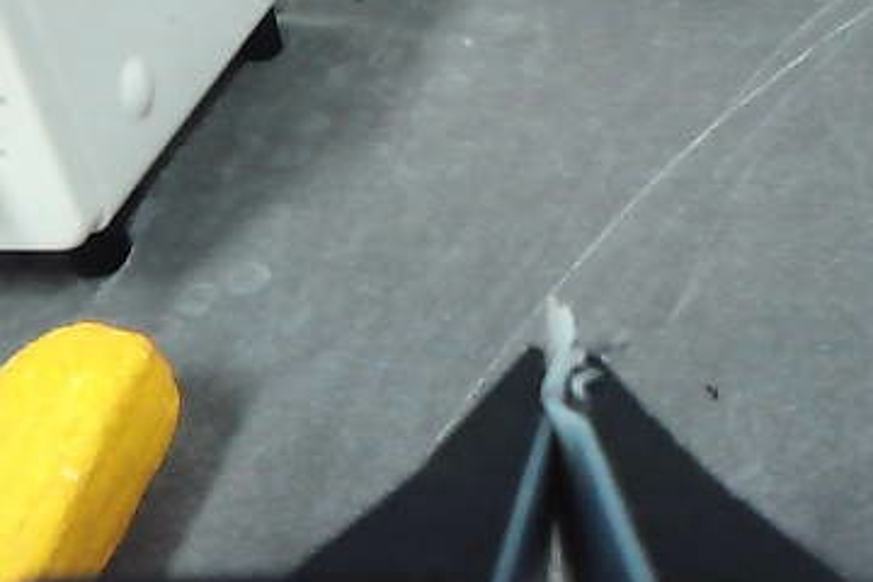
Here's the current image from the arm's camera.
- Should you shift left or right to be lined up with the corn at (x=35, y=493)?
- Left
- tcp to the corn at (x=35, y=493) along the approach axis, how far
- 0.075 metres
